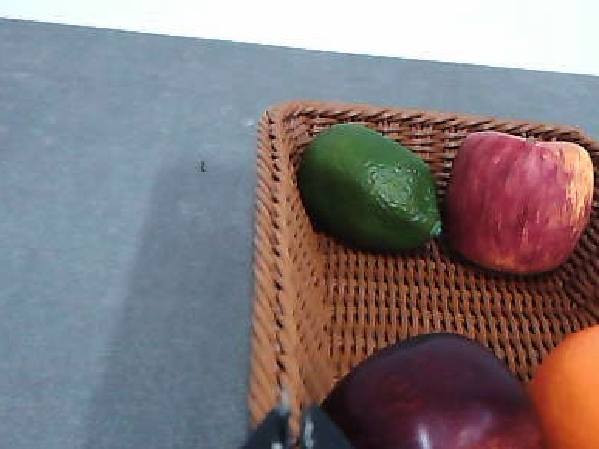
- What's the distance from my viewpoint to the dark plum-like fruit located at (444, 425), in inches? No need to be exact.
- 8 inches
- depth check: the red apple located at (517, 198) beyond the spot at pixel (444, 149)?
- No
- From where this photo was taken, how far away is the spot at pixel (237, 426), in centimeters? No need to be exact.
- 28 centimeters
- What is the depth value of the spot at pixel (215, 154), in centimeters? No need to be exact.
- 49 centimeters
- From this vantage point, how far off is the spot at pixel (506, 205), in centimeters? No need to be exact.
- 33 centimeters
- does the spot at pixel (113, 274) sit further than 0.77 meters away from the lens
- No
